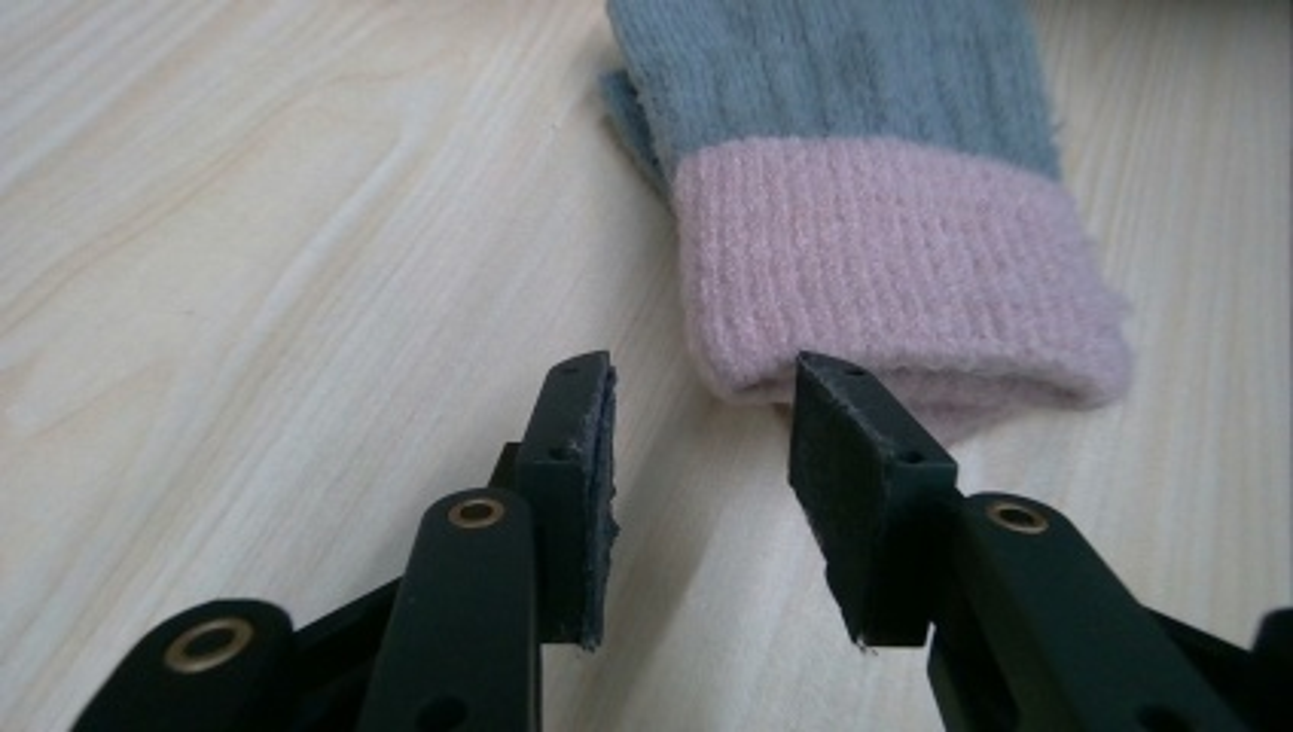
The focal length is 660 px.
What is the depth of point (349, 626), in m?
0.065
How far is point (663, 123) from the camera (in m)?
0.151
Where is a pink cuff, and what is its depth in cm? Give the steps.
Location: (885, 251)
Opposite edges: (684, 288), (1105, 288)
Apparent size = 1105 - 684 = 421 px
True size ~ 8.6 cm
Distance from the camera = focal length * true size / apparent size = 660 * 8.6 / 421 = 13.5 cm
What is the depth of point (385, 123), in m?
0.161
